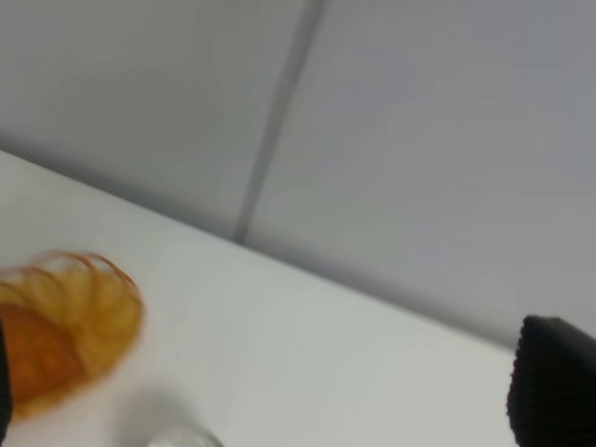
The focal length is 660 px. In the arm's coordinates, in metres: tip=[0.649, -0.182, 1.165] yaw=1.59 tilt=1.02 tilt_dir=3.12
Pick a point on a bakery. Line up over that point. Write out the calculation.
Bakery: pixel (29, 360)
Going straight down, the gripper lands: below the image
Gap right in the image ≈ -0.128 m
Gap up in the image ≈ 0.147 m
Image right, in the arm's axes = (cos(yaw), sin(yaw)) = (cos(1.59), sin(1.59)) = (-0.019, 1.000)
Image up, in the arm's axes = (-sin(yaw), cos(yaw)) = (-1.000, -0.019)
Move = gap right * image right + gap up * image up = -0.128 * (-0.019, 1.000) + 0.147 * (-1.000, -0.019) = (-0.145, -0.131) m
New position = tip + move = (0.649, -0.182) + (-0.145, -0.131) = (0.504, -0.313) m
Length of the move = sqrt((-0.145)^2 + (-0.131)^2) = 0.195 m
Lined up before the move (within 0.02 m)? 0.195 >= 0.02, so no
